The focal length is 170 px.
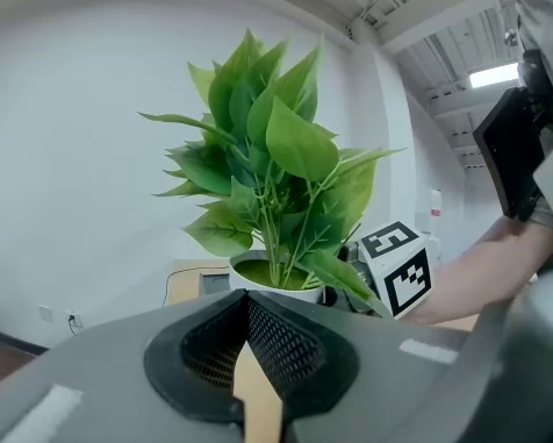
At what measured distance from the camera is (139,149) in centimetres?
58.4

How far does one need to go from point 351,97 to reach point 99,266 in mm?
1997

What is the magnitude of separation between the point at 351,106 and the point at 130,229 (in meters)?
1.691

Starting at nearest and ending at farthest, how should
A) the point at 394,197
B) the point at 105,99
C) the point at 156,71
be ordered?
1. the point at 105,99
2. the point at 156,71
3. the point at 394,197

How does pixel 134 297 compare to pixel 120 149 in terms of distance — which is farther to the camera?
pixel 134 297

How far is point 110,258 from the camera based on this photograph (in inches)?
22.27

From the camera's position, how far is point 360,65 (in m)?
1.170

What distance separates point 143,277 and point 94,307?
321 millimetres

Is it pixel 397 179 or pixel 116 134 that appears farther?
pixel 397 179

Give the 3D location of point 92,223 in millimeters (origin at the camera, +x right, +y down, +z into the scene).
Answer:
(-788, 25, 508)

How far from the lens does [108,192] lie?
536 millimetres

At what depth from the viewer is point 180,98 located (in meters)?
0.636

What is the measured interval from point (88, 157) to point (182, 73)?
61.1 cm

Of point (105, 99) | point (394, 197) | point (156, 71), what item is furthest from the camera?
point (394, 197)

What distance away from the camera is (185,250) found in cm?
74.1

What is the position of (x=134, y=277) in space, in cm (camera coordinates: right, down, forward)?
(-63.9, 27.3, 62.7)

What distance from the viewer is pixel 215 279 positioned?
439 mm

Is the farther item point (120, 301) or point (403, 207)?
point (403, 207)

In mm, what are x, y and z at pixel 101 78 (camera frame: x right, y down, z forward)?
(-788, -678, 409)

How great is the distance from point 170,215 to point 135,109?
53.0 cm

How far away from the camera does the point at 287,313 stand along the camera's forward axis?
83 mm

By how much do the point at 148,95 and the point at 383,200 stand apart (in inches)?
60.42

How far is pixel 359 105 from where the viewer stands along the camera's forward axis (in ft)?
4.142
